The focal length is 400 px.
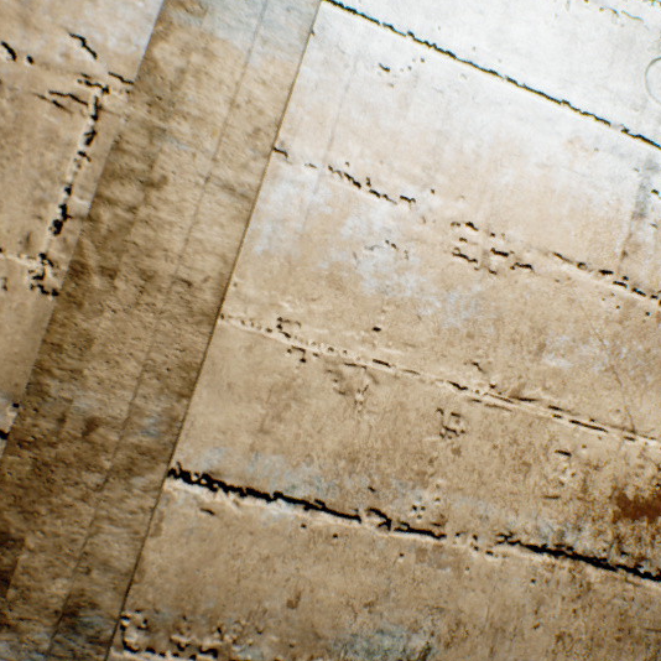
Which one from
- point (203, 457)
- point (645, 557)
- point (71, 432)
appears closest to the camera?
point (71, 432)

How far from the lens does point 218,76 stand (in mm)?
700

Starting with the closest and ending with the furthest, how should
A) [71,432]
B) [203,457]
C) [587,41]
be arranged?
1. [71,432]
2. [203,457]
3. [587,41]

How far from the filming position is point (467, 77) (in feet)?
2.68

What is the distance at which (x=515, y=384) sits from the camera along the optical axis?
86 centimetres

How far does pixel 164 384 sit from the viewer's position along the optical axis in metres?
0.73

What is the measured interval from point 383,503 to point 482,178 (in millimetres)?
719

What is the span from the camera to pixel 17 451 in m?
0.71

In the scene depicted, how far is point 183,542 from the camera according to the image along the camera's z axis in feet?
2.58

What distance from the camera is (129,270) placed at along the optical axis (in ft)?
2.29

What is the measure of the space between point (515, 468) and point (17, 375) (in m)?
0.99

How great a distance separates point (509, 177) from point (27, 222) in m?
0.95

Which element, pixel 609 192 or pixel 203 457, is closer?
pixel 203 457

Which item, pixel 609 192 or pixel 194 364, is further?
pixel 609 192

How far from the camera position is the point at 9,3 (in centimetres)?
71

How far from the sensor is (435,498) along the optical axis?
33.2 inches

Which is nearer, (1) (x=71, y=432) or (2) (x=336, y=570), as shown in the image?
(1) (x=71, y=432)

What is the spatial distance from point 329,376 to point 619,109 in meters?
0.91

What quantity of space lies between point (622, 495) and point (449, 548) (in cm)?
43

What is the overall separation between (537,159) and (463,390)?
0.54 m

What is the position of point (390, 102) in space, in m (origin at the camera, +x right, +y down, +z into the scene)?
(0.13, -0.48, 0.80)

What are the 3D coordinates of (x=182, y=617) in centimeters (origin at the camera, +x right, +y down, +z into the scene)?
(-28, 54, 79)

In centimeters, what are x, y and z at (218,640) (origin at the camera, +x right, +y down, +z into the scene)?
(-21, 59, 80)
